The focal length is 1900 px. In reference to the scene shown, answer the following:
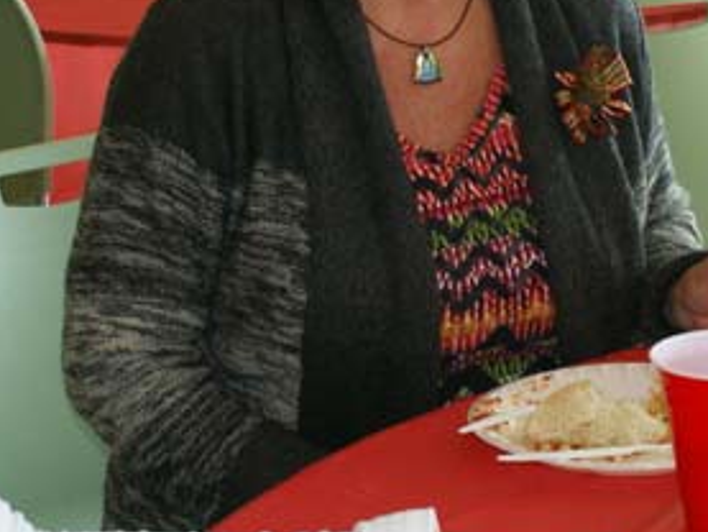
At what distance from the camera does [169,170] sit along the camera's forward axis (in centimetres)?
197

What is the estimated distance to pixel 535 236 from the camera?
205 cm

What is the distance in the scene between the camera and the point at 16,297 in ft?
6.67

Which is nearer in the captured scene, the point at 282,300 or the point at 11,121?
the point at 282,300

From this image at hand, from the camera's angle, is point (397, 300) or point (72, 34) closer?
point (397, 300)

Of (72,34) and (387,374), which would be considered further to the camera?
(72,34)

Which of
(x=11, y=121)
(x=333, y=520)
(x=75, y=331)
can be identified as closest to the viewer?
(x=333, y=520)

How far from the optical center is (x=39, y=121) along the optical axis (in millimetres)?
3173

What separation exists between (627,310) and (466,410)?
0.56 m

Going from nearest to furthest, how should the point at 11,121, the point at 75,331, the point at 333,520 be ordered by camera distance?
the point at 333,520
the point at 75,331
the point at 11,121

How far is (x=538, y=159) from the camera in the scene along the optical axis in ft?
6.73

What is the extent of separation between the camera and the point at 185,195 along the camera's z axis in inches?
77.8

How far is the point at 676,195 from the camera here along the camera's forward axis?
224cm

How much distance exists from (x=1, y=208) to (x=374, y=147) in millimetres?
390

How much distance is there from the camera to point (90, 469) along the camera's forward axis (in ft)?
7.11

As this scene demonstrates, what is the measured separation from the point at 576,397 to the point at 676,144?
4.48ft

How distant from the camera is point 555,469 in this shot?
4.84 ft

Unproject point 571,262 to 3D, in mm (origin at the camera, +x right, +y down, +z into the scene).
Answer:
(232, -4, 2031)

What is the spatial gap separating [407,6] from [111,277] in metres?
0.47

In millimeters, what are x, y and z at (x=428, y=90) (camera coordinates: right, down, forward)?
(82, -194, 2105)

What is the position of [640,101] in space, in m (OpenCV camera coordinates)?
(0.34, -0.19, 2.23)

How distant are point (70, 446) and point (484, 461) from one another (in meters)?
0.76

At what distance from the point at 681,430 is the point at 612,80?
862mm
